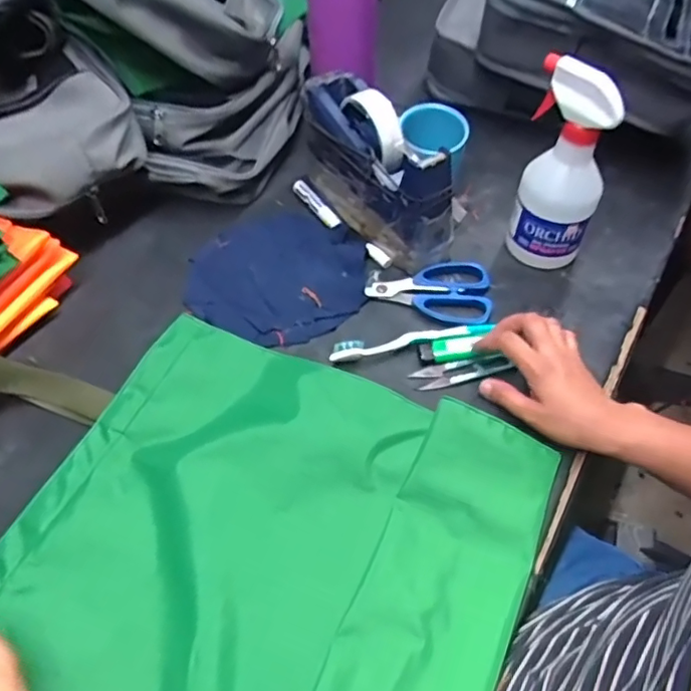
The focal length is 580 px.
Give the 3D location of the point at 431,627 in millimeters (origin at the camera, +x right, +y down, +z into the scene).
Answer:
(59, 193, 379)

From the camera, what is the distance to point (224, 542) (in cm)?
43.1

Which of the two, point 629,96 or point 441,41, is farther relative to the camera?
point 441,41

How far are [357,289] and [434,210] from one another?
10.7 cm

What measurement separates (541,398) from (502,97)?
0.441 m

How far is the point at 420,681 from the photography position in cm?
36.0

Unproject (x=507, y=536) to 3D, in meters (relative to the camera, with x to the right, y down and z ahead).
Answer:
(0.122, 0.144, 0.416)

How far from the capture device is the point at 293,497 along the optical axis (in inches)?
17.78

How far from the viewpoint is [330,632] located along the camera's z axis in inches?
15.67

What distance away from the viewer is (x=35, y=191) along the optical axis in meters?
0.543

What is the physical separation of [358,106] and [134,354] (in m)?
0.321

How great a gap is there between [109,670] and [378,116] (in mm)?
507

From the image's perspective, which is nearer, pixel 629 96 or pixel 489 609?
pixel 489 609

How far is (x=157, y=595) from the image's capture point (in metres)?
0.415

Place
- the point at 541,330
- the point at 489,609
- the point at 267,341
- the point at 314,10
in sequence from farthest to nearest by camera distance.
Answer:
the point at 314,10
the point at 267,341
the point at 541,330
the point at 489,609

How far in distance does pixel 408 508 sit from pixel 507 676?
0.132 metres

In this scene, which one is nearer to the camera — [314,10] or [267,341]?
[267,341]

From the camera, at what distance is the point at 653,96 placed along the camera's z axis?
0.637m

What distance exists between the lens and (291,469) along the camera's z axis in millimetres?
462

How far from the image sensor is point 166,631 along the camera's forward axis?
1.310 ft

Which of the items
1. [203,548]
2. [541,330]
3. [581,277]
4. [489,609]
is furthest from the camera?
[581,277]

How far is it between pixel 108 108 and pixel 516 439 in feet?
1.583

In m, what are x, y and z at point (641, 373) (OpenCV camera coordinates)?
(0.777, 0.072, 1.449)
